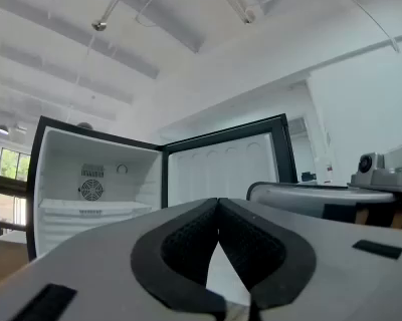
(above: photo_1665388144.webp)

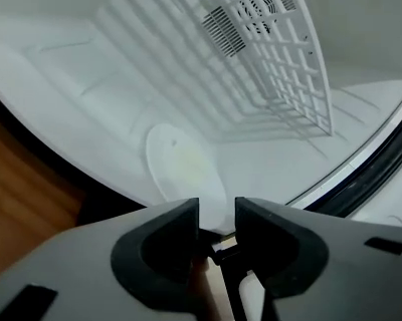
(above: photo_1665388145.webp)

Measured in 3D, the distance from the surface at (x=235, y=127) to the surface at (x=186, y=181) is 0.19m.
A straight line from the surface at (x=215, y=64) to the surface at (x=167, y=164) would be 0.20m long.
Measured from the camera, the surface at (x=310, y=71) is 0.13m away.
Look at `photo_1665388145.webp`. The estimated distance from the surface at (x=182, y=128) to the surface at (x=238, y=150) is 0.12m.
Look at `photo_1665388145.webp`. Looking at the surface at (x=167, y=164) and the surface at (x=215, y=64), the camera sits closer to the surface at (x=167, y=164).
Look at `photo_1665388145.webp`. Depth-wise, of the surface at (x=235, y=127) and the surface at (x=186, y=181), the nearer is the surface at (x=186, y=181).
